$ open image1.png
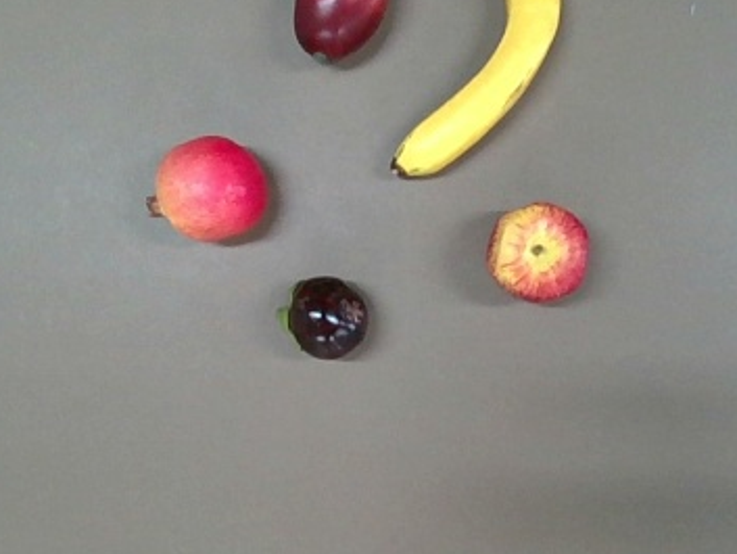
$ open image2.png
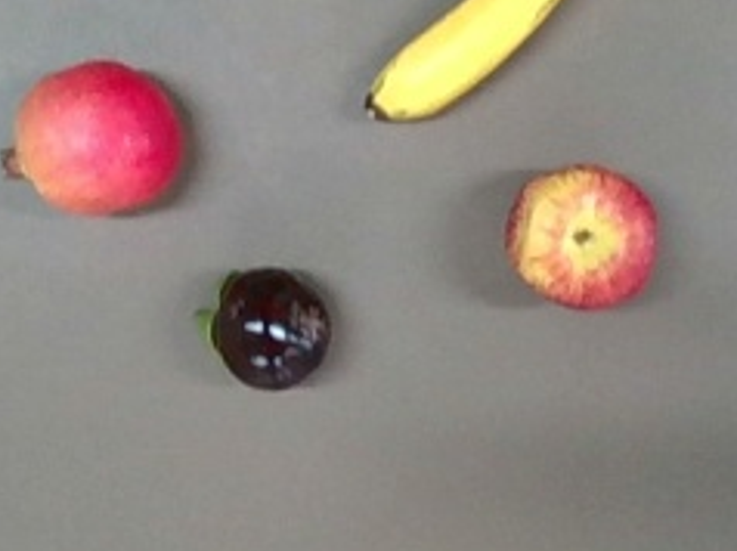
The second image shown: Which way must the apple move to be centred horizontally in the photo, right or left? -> left
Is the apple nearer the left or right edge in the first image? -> right
